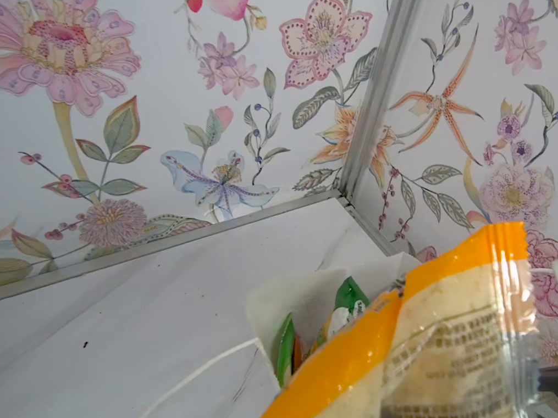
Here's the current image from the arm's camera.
Operator: Find the distance between pixel 178,238 and the camera. No need to be exact.
Robot: 27 inches
Operator: Along the optical axis, what's the offset from pixel 112,122 to pixel 442,235? No need to be exact.
Robot: 4 inches
Operator: Which of pixel 512,104 and pixel 394,367 is at the front, depth-wise?
Robot: pixel 394,367
Operator: Guess how far pixel 227,95 is from the lens. No need to be exact.
Robot: 24 inches
